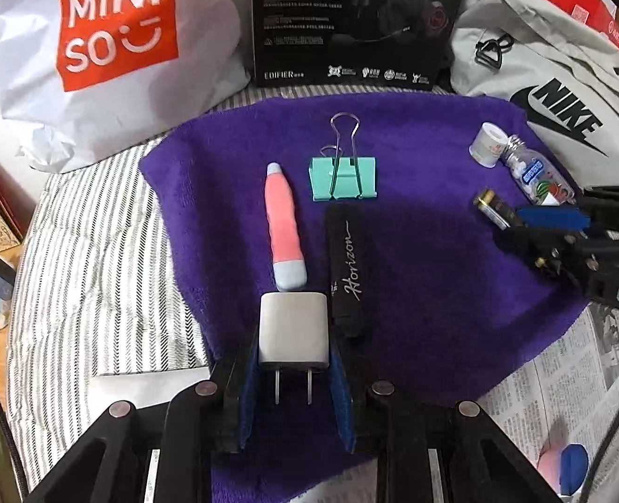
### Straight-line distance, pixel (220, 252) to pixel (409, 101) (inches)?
7.6

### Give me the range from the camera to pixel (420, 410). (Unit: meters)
0.064

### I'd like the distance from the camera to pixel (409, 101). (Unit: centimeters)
20.8

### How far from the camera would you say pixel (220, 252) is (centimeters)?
14.1

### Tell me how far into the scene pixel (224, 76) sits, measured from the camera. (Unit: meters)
0.217

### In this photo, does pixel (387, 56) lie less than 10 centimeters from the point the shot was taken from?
No.

